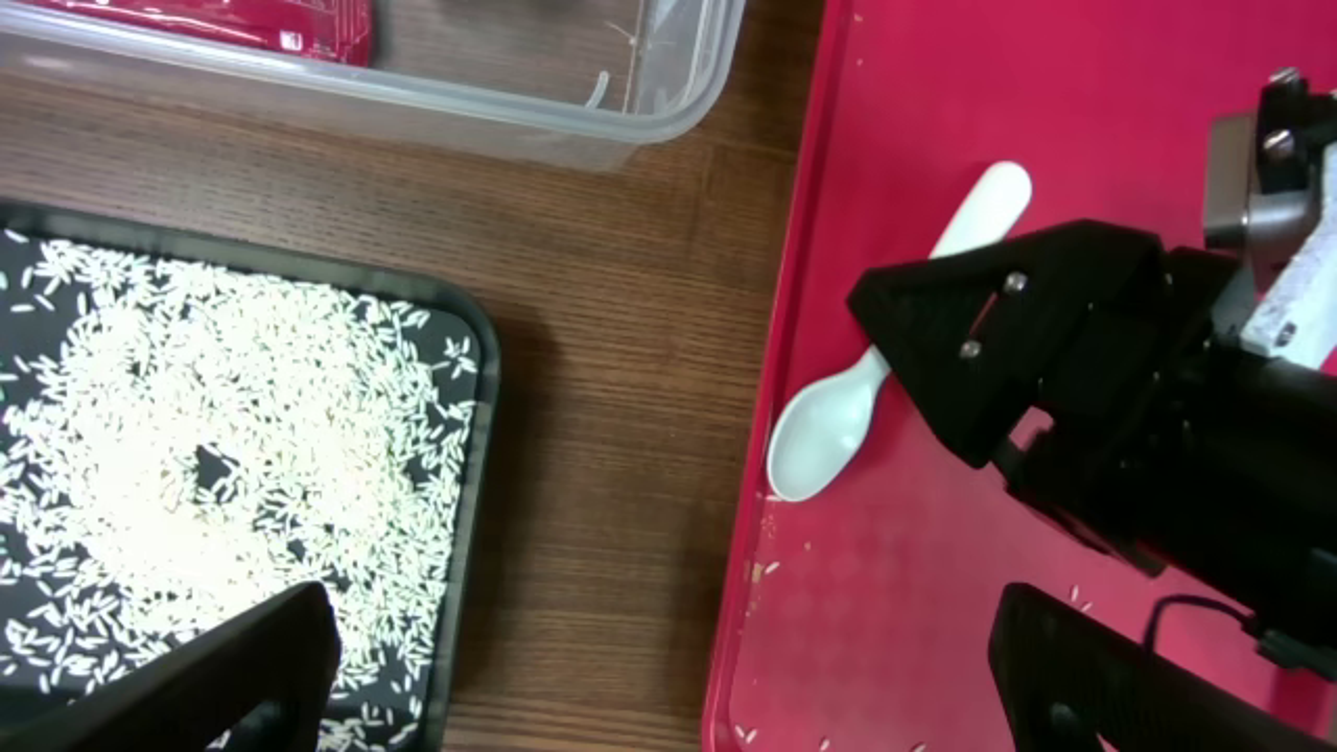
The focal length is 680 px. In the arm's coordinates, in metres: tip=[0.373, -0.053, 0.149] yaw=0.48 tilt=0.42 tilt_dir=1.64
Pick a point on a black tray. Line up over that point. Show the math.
Black tray: pixel (34, 220)
Going straight down, the gripper lands at: (590, 438)
Error right in the image ~ -0.174 m
Error up in the image ~ 0.074 m
Image right, in the arm's axes = (cos(yaw), sin(yaw)) = (cos(0.48), sin(0.48)) = (0.887, 0.462)
Image up, in the arm's axes = (-sin(yaw), cos(yaw)) = (-0.462, 0.887)
Move = error right * image right + error up * image up = -0.174 * (0.887, 0.462) + 0.074 * (-0.462, 0.887) = (-0.189, -0.015) m
New position = tip + move = (0.373, -0.053) + (-0.189, -0.015) = (0.184, -0.068) m
Distance to move = sqrt((-0.189)**2 + (-0.015)**2) = 0.190 m
Lined up to begin with (within 0.02 m)? 0.190 >= 0.02, so no
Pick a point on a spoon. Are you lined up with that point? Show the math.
Spoon: pixel (824, 420)
Going straight down, the gripper lands at: (590, 438)
Error right in the image ~ 0.088 m
Error up in the image ~ 0.006 m
Image right, in the arm's axes = (cos(yaw), sin(yaw)) = (cos(0.48), sin(0.48)) = (0.887, 0.462)
Image up, in the arm's axes = (-sin(yaw), cos(yaw)) = (-0.462, 0.887)
Move = error right * image right + error up * image up = 0.088 * (0.887, 0.462) + 0.006 * (-0.462, 0.887) = (0.075, 0.046) m
New position = tip + move = (0.373, -0.053) + (0.075, 0.046) = (0.448, -0.007) m
Distance to move = sqrt(0.075**2 + 0.046**2) = 0.088 m
Lined up (within 0.02 m)? 0.088 >= 0.02, so no
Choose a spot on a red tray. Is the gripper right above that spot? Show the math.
Red tray: pixel (1083, 86)
Going straight down, the gripper lands at: (590, 438)
Error right in the image ~ 0.200 m
Error up in the image ~ 0.142 m
Image right, in the arm's axes = (cos(yaw), sin(yaw)) = (cos(0.48), sin(0.48)) = (0.887, 0.462)
Image up, in the arm's axes = (-sin(yaw), cos(yaw)) = (-0.462, 0.887)
Move = error right * image right + error up * image up = 0.200 * (0.887, 0.462) + 0.142 * (-0.462, 0.887) = (0.112, 0.218) m
New position = tip + move = (0.373, -0.053) + (0.112, 0.218) = (0.485, 0.165) m
Distance to move = sqrt(0.112**2 + 0.218**2) = 0.245 m
Lined up (within 0.02 m)? 0.245 >= 0.02, so no
